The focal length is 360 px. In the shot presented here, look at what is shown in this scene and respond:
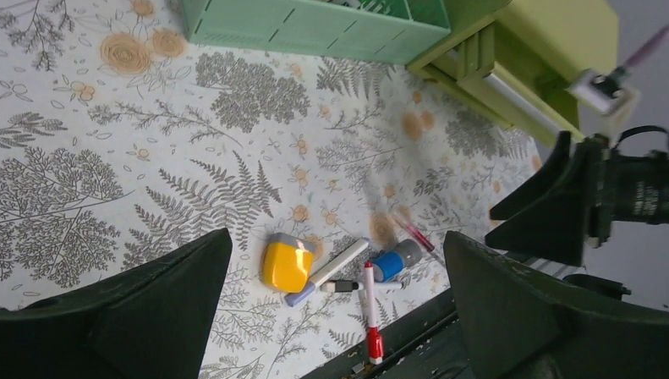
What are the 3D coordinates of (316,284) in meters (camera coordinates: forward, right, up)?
(0.373, -0.018, -0.098)

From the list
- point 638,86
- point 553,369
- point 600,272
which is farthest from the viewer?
point 600,272

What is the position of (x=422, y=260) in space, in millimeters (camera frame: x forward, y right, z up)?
(483, 118, -94)

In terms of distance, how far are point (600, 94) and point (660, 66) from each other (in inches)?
18.45

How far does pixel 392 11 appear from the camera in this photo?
0.456 metres

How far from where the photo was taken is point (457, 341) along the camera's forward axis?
0.484 meters

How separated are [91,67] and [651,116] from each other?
0.832m

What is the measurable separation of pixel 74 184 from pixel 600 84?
43.6cm

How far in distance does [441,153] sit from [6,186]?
50.4 centimetres

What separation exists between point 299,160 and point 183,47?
16.2 centimetres

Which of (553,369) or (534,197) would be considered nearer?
(553,369)

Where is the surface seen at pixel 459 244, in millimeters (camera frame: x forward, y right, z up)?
(130, 45, -20)

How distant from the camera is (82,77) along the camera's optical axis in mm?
305

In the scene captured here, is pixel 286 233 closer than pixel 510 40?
Yes

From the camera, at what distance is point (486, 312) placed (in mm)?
105

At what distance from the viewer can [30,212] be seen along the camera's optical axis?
26.6 centimetres

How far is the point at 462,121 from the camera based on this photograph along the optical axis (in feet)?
2.015

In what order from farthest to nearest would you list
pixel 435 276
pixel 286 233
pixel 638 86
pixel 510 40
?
pixel 638 86 → pixel 510 40 → pixel 435 276 → pixel 286 233

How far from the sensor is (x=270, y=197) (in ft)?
1.241

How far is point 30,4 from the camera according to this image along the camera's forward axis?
297 mm

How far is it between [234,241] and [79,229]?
4.82 inches

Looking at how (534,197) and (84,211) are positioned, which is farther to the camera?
(534,197)

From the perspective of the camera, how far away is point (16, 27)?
0.946ft
